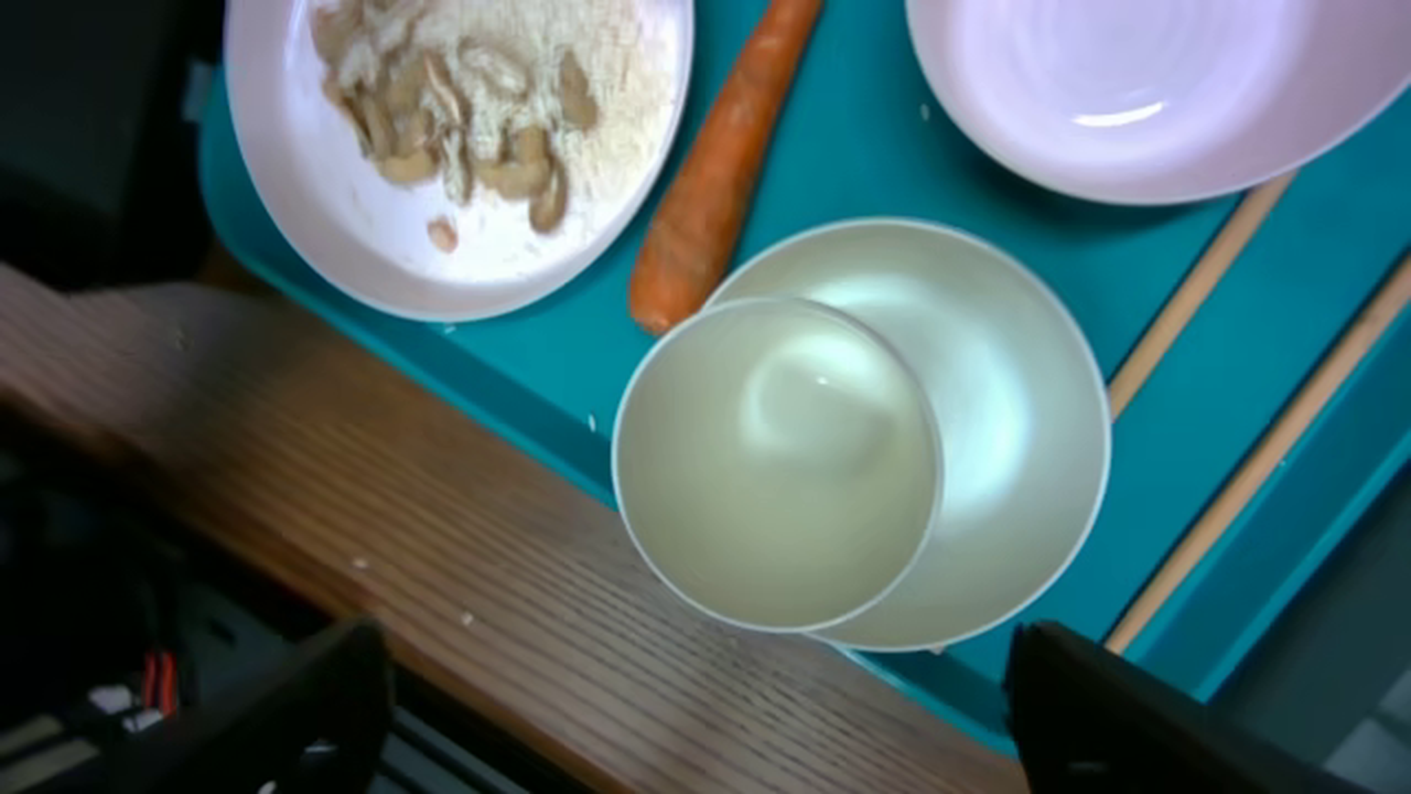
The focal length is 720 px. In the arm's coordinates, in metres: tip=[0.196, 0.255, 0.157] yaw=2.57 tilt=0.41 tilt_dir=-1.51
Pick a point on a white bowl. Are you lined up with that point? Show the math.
White bowl: pixel (777, 448)
Going straight down, the gripper lands at: (790, 493)
Offset right in the picture ≈ -0.004 m
Offset up in the picture ≈ 0.012 m
Picture right, in the arm's axes = (cos(yaw), sin(yaw)) = (cos(2.57), sin(2.57)) = (-0.841, 0.541)
Picture up, in the arm's axes = (-sin(yaw), cos(yaw)) = (-0.541, -0.841)
Move = offset right × picture right + offset up × picture up = -0.004 × (-0.841, 0.541) + 0.012 × (-0.541, -0.841) = (-0.003, -0.012) m
New position = tip + move = (0.196, 0.255) + (-0.003, -0.012) = (0.193, 0.243) m
Length of the move = √((-0.003)² + (-0.012)²) = 0.012 m
Lined up (within 0.02 m)? 0.012 < 0.02, so yes
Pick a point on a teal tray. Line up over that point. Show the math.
Teal tray: pixel (869, 155)
Going straight down, the gripper lands at: (790, 493)
Offset right in the picture ≈ 0.016 m
Offset up in the picture ≈ 0.098 m
Picture right, in the arm's axes = (cos(yaw), sin(yaw)) = (cos(2.57), sin(2.57)) = (-0.841, 0.541)
Picture up, in the arm's axes = (-sin(yaw), cos(yaw)) = (-0.541, -0.841)
Move = offset right × picture right + offset up × picture up = 0.016 × (-0.841, 0.541) + 0.098 × (-0.541, -0.841) = (-0.066, -0.074) m
New position = tip + move = (0.196, 0.255) + (-0.066, -0.074) = (0.130, 0.181) m
Length of the move = √((-0.066)² + (-0.074)²) = 0.099 m
Lined up before the move (within 0.02 m)? 0.099 ≥ 0.02, so no
